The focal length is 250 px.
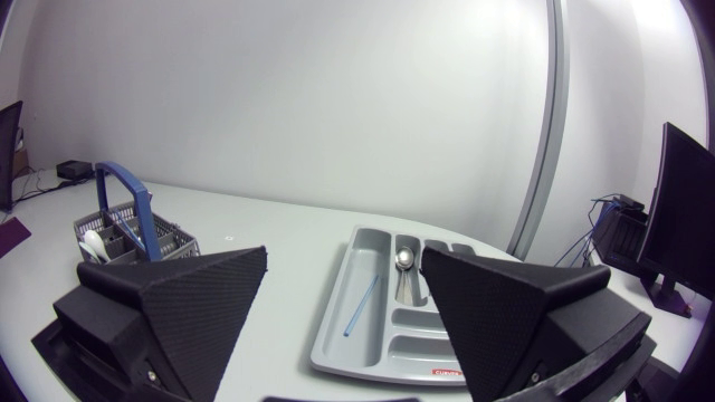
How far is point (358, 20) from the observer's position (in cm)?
63.8

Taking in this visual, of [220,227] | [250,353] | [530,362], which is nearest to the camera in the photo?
[530,362]

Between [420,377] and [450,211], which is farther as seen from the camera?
[450,211]

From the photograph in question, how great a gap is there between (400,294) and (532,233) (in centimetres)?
46.6

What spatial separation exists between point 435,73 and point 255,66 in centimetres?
54.9

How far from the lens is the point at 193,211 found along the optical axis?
2.032ft

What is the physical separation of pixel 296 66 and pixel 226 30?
279 mm

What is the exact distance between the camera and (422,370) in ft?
0.865

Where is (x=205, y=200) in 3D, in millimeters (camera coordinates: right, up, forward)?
(-442, -38, 703)

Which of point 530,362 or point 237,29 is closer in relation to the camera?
point 530,362

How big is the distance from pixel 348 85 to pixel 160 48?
70.4 centimetres

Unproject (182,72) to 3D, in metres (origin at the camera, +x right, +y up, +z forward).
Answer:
(-0.553, 0.391, 0.658)

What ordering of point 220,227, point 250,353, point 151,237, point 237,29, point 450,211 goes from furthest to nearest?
point 450,211
point 237,29
point 220,227
point 250,353
point 151,237

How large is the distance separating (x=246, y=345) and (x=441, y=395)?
264 mm

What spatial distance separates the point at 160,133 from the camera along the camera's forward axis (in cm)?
71.7

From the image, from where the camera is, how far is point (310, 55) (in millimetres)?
670

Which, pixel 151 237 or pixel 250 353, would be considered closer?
pixel 151 237

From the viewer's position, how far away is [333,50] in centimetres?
66.8

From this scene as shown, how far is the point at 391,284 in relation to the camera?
0.384m

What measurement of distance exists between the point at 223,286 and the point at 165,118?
36.07 inches

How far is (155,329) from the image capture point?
0.035 metres

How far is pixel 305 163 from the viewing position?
2.521 ft

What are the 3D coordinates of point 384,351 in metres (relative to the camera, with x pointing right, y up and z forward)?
(0.046, -0.201, 0.264)
